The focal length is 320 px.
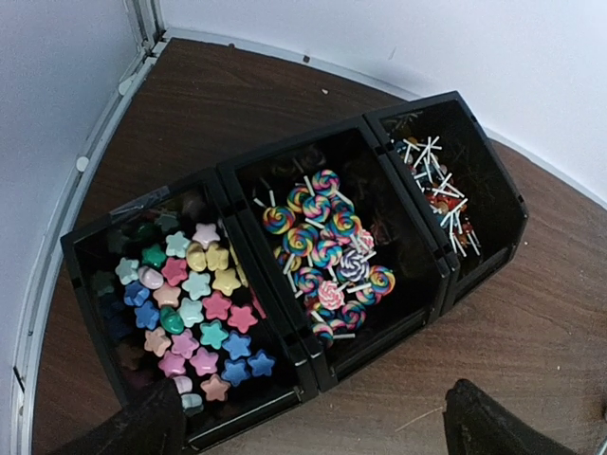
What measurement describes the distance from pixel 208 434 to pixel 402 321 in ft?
0.567

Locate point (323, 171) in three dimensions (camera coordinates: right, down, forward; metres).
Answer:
(0.011, -0.061, 0.290)

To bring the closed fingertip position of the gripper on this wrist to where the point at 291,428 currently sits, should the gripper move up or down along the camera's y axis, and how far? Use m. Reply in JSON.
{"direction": "down", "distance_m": 0.113}

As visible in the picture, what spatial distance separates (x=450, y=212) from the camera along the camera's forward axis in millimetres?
300

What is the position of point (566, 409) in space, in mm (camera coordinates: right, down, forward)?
(358, 242, 304)

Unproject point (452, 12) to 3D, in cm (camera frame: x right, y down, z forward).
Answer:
(14.5, -23.0, 25.0)

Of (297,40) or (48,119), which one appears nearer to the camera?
(48,119)

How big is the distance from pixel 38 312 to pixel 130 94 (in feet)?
0.819

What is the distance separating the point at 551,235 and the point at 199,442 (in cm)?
47.8

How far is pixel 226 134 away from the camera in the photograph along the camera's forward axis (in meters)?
0.297

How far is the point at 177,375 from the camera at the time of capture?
22.2 centimetres

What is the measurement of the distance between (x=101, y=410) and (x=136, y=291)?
0.119 meters

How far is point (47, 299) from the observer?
0.224m

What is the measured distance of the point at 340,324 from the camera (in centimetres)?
25.4

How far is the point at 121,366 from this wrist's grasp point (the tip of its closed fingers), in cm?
14.8

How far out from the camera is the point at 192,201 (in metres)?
0.216

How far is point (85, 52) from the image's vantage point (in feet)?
0.797

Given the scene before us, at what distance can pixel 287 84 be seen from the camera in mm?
327

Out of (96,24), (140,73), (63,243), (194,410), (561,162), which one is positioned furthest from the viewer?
(561,162)

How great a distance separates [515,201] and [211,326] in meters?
0.291

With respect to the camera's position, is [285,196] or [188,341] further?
[285,196]

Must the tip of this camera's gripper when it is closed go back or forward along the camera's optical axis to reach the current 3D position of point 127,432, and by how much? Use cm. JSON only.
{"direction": "back", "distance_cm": 3.3}

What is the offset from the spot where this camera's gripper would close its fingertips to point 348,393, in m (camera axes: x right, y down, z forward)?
(0.032, 0.086, 0.166)

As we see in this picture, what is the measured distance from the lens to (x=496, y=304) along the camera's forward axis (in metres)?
0.314

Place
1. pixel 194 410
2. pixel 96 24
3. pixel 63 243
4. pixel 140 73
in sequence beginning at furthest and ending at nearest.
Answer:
pixel 140 73
pixel 96 24
pixel 194 410
pixel 63 243

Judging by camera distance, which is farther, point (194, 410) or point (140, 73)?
point (140, 73)

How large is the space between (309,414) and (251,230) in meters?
0.170
